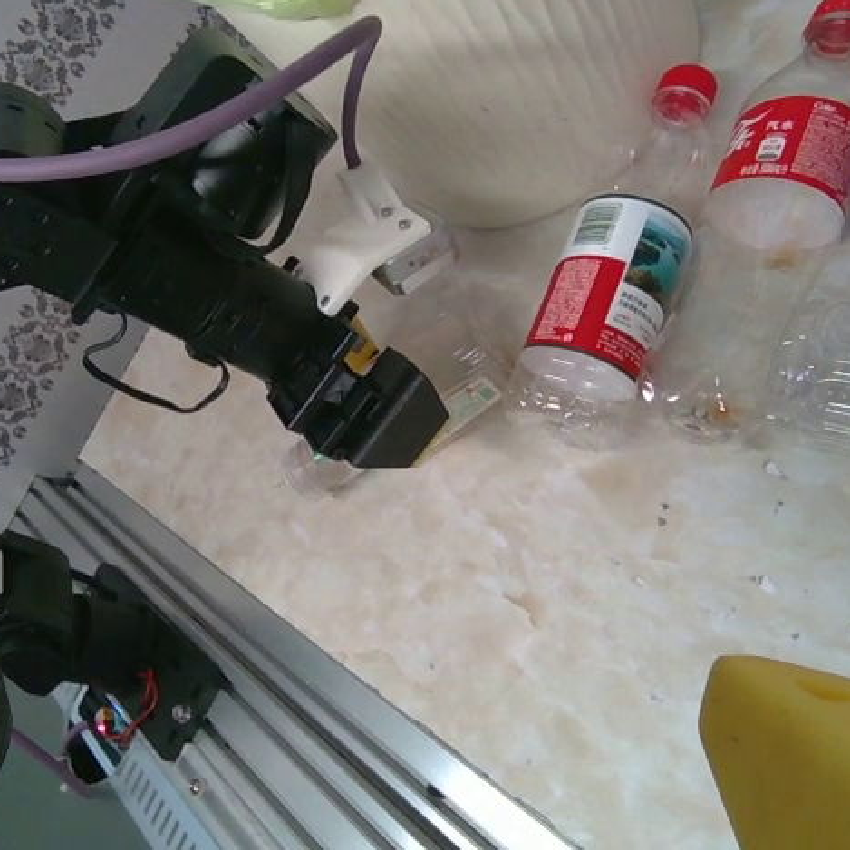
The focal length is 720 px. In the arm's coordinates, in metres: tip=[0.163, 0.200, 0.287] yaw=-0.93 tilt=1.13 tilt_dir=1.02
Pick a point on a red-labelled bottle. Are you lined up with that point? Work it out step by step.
Red-labelled bottle: at (608, 298)
Going straight down, the gripper lands at: (783, 796)
Offset right in the picture: about -0.005 m
Offset up in the picture: about 0.218 m
Picture right, in the arm's axes = (cos(yaw), sin(yaw)) = (cos(-0.93), sin(-0.93)) = (0.598, -0.802)
Picture up, in the arm's axes = (-sin(yaw), cos(yaw)) = (0.802, 0.598)
Move = offset right * picture right + offset up * picture up = -0.005 * (0.598, -0.802) + 0.218 * (0.802, 0.598) = (0.172, 0.134) m
Target = tip + move = (0.163, 0.200) + (0.172, 0.134) = (0.335, 0.334) m
Length of the move = sqrt(0.172^2 + 0.134^2) = 0.218 m
Lined up (within 0.02 m)? 0.218 >= 0.02, so no
